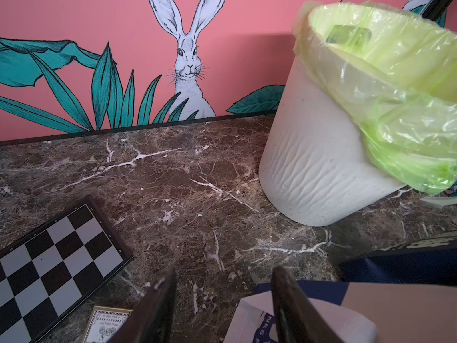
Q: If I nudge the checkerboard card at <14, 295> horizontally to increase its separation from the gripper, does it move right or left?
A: left
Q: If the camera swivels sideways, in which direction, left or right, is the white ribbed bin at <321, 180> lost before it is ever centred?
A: left
